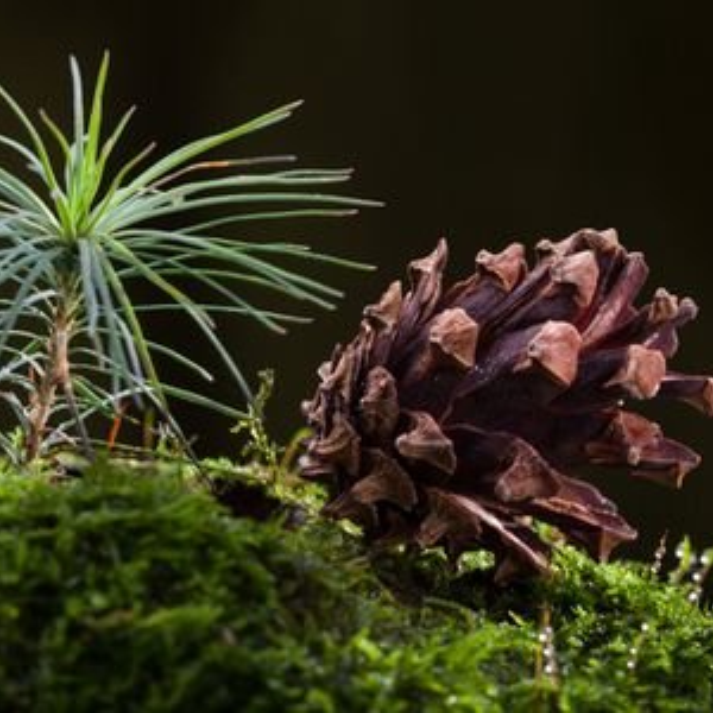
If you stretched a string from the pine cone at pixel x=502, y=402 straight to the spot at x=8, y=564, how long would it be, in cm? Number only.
8

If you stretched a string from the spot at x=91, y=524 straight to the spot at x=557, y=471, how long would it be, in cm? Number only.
8

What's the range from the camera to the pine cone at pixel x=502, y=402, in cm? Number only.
38

